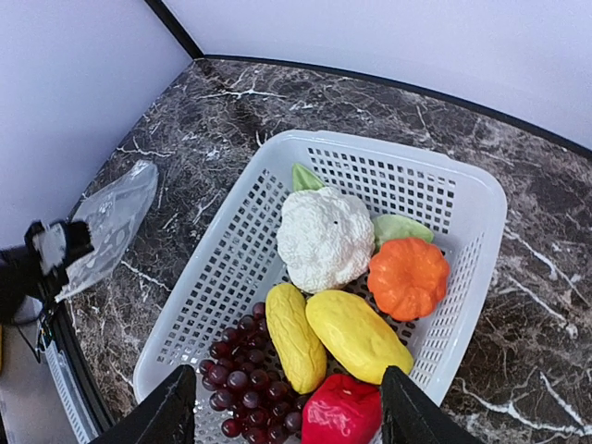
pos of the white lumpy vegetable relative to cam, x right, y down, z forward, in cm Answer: [3.7, 1.0, 30.4]
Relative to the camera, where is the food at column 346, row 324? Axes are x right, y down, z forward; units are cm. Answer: [5.3, 9.1, 27.3]
